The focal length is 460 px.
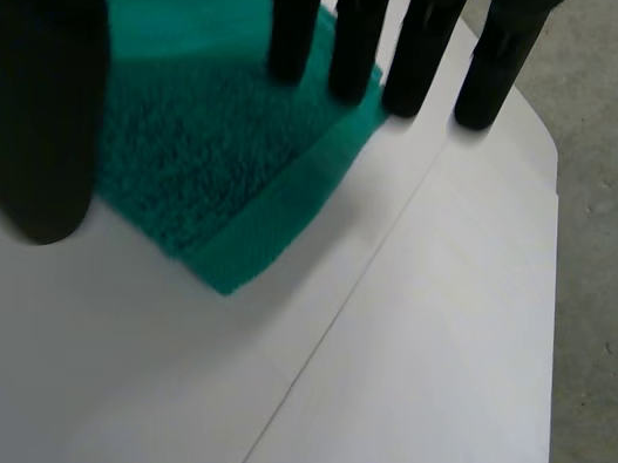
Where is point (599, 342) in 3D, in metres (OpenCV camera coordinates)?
(0.418, 0.160, 0.685)

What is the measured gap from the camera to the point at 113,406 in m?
0.11

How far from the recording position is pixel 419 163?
0.27 metres

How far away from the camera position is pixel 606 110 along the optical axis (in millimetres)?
540

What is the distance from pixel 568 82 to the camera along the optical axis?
1.779 feet

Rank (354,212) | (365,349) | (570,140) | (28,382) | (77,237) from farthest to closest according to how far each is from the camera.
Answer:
(570,140) → (354,212) → (365,349) → (77,237) → (28,382)

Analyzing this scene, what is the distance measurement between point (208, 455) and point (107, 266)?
0.06m

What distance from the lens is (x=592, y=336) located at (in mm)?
685

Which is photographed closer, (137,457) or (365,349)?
(137,457)

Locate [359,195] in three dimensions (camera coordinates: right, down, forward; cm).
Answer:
(2.3, -1.7, 21.7)

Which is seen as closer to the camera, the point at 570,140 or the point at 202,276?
the point at 202,276

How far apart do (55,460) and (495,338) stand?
0.21 metres

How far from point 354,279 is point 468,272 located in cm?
9.4

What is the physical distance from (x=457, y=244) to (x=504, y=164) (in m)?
0.16

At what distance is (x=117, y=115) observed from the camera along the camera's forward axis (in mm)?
144

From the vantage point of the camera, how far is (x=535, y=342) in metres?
0.27

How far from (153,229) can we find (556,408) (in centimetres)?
82.9

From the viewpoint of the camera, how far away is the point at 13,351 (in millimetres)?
99

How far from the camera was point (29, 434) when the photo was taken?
0.09 m

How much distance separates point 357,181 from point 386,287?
54mm

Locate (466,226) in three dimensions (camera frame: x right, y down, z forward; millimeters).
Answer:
(92, -3, 276)

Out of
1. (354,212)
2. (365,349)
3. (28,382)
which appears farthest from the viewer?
(354,212)

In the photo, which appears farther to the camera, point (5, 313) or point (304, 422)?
point (304, 422)
